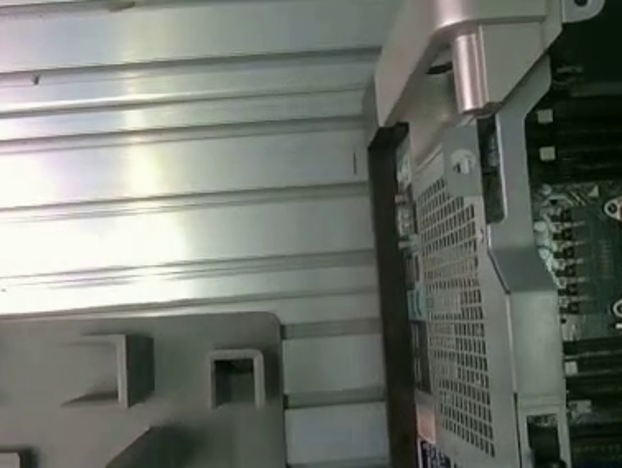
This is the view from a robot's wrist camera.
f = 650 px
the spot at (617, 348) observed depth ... 36.0 centimetres
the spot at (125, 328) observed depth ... 36.1 centimetres
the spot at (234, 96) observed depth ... 38.6 centimetres
